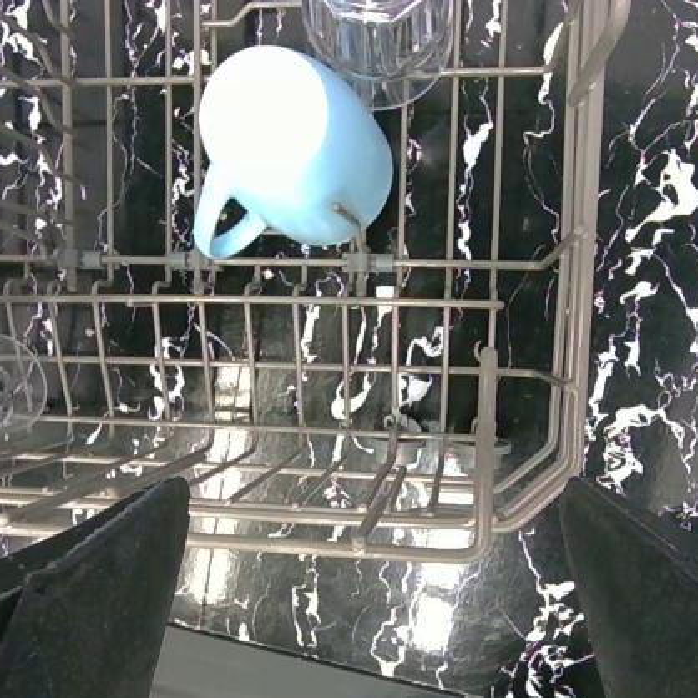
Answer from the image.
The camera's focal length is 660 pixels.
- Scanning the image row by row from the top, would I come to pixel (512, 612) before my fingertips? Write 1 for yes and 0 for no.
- 0
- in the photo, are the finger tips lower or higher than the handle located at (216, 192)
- lower
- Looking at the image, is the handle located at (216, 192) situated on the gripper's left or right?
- left
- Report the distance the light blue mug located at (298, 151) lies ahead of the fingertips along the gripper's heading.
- 18.2 cm
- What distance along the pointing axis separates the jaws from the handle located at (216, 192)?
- 19.4 cm
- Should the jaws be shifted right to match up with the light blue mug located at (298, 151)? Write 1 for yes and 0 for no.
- 0
